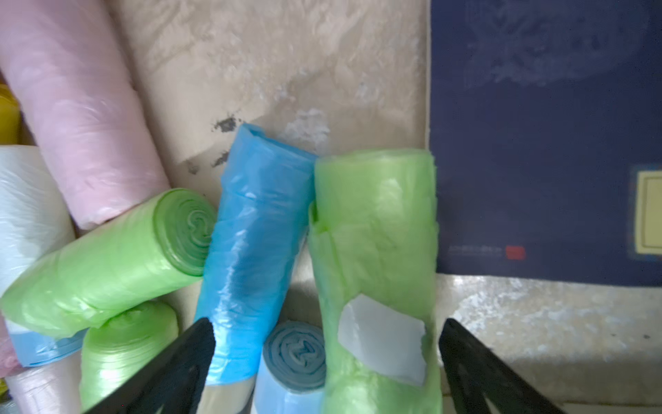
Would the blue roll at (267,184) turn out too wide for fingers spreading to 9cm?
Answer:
No
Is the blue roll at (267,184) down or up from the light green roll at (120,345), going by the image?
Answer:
up
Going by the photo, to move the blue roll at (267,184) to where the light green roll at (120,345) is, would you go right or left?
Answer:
left
